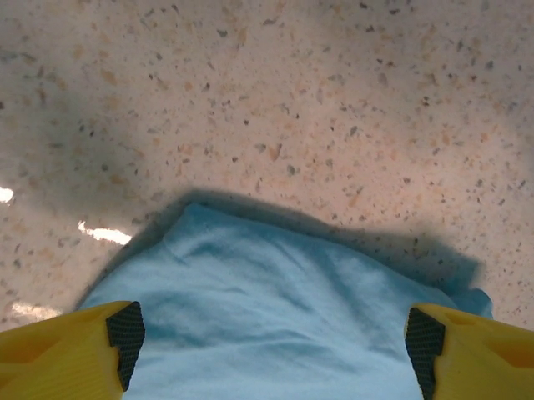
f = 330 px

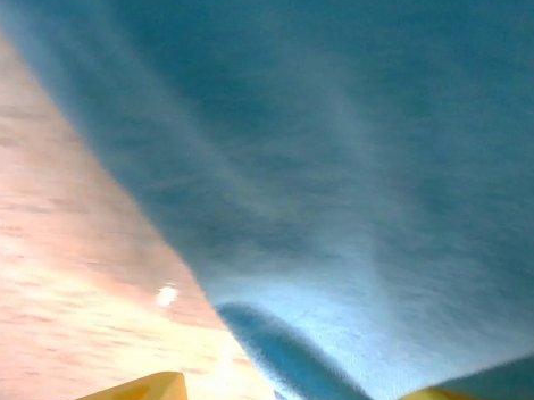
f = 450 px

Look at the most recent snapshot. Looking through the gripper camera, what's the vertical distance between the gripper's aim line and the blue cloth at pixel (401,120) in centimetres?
6.1 centimeters up
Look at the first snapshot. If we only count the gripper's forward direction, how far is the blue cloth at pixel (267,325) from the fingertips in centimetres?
about 3.0 centimeters
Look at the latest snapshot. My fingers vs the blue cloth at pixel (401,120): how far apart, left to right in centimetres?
1.2 centimeters right
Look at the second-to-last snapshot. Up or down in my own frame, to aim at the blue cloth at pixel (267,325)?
down
